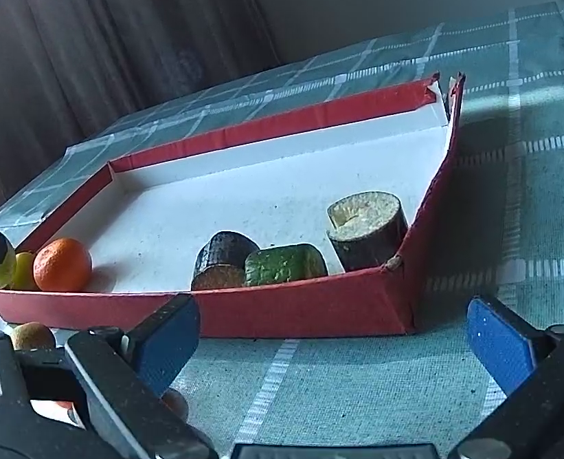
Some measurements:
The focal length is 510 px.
Query: How much depth separates pixel (226, 261) from pixel (414, 5)?
Result: 34.4 inches
Query: How much depth separates pixel (480, 290) from pixel (80, 109)?
Result: 32.3 inches
Query: How much depth separates pixel (424, 334) from pixel (82, 15)?
Result: 30.7 inches
Query: Check whether the distance from the camera to pixel (381, 367) is below 20 inches. Answer yes or no.
Result: yes
Query: what's the real distance pixel (480, 290) to pixel (424, 334)
Result: 1.2 inches
